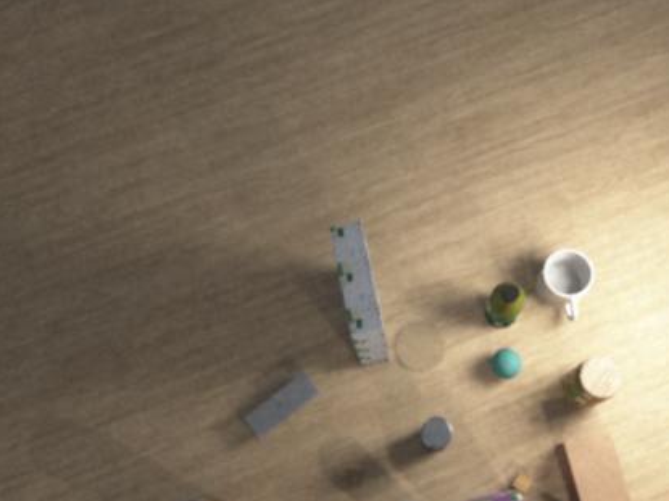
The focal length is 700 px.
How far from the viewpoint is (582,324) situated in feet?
4.18

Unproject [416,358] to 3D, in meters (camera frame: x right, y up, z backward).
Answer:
(0.153, -0.201, -1.283)

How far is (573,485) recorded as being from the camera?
1.14 metres

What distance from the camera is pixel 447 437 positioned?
3.626 feet

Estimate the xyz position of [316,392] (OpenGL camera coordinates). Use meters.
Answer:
(-0.031, -0.257, -1.257)

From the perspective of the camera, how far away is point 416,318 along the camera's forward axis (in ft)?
4.31

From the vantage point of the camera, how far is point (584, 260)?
1240 mm

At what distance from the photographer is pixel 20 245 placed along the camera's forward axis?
1.44 metres

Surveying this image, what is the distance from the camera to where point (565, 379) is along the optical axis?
122.7 centimetres

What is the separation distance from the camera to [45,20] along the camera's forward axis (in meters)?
1.60

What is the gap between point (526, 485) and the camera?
1.17m
